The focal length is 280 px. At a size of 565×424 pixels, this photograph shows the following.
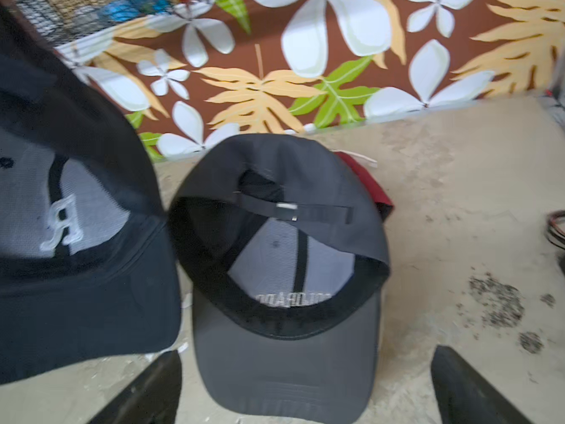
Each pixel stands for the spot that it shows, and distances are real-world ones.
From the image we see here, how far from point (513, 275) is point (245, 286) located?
29.4cm

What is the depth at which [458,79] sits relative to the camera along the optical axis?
1.601ft

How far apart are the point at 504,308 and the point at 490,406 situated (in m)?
0.286

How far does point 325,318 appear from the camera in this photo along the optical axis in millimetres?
264

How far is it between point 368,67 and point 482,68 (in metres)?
0.199

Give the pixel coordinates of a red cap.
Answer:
(366, 174)

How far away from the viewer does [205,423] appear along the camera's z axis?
32.1 centimetres

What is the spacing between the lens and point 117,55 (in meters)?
0.567

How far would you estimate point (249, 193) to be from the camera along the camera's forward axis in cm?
29.5

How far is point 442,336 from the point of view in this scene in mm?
287

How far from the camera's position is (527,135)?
1.306ft

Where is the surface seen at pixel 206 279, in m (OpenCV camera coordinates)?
(-0.070, 0.059, 0.274)

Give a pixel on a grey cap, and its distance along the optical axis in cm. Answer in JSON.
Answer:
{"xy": [286, 360], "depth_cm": 27.4}

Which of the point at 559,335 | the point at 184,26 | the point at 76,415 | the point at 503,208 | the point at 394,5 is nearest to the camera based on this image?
the point at 559,335

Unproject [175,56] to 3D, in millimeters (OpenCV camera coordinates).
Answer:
(-200, -275, 548)

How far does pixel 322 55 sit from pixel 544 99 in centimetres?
38.7

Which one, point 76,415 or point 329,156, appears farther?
point 76,415

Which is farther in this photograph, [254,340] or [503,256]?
[503,256]

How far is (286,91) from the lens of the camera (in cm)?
56.3
